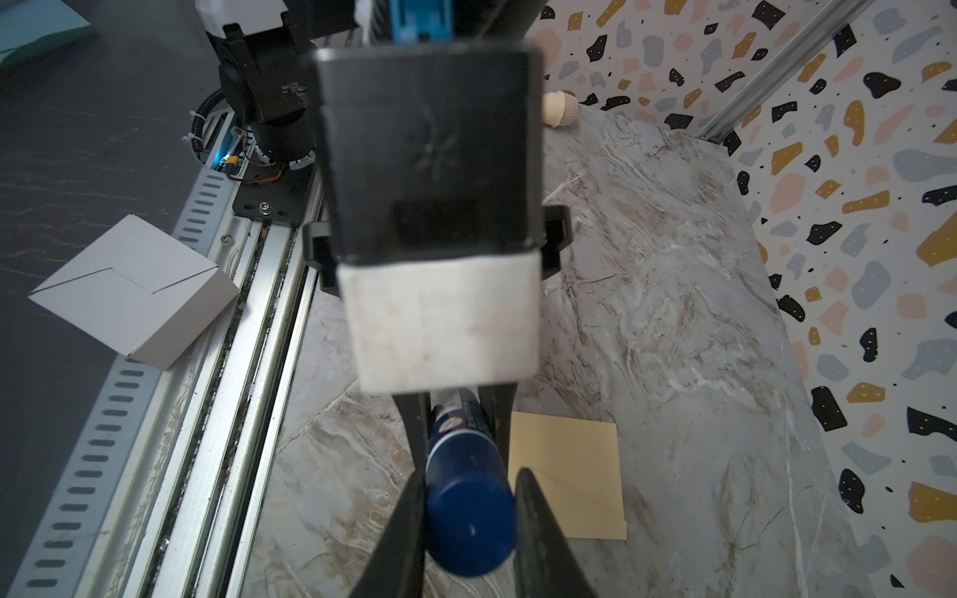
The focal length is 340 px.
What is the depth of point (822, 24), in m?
0.543
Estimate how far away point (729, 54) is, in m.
0.606
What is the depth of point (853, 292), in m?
0.488
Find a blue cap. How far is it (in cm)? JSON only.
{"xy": [470, 501], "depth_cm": 7.7}
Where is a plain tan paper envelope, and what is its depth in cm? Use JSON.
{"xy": [566, 449], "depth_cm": 37.6}
